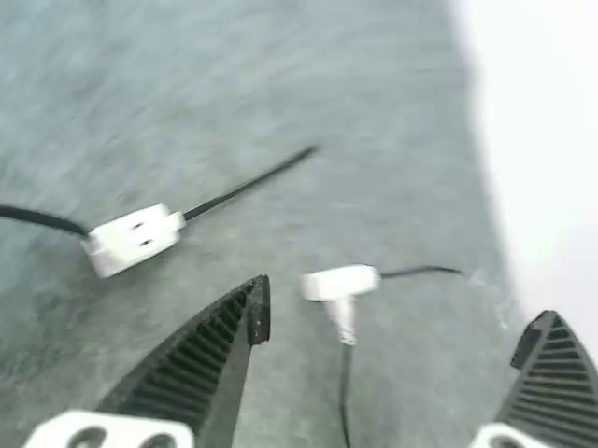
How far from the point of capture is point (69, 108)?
0.890 ft

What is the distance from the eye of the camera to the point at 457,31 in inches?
16.43

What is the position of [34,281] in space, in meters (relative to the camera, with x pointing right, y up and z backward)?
(-0.167, -0.034, -0.258)

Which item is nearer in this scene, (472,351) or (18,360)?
(18,360)

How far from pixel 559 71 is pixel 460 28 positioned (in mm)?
111

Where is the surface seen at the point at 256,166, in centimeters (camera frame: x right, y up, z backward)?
(-4.0, 4.5, -32.2)

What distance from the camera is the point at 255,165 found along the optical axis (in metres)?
0.322

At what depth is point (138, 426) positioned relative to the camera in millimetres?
71

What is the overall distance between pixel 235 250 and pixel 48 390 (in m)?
0.144

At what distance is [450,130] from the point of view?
408 mm

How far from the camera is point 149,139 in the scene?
29.1cm

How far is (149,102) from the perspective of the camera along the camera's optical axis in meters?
0.292

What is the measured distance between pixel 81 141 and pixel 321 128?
176mm

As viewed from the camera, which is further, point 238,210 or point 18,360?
point 238,210

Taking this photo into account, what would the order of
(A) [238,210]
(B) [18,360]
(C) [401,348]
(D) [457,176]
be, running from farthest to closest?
(D) [457,176]
(C) [401,348]
(A) [238,210]
(B) [18,360]

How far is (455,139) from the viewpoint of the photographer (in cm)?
41.0

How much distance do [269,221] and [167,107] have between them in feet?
0.357

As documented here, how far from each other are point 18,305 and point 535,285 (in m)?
0.424

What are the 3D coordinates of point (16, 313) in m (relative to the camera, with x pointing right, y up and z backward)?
(-0.175, -0.053, -0.253)

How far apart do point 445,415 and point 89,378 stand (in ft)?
0.963

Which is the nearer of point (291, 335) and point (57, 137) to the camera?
point (57, 137)

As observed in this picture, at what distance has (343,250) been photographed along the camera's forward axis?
0.350 meters

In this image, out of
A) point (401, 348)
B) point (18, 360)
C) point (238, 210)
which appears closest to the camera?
point (18, 360)
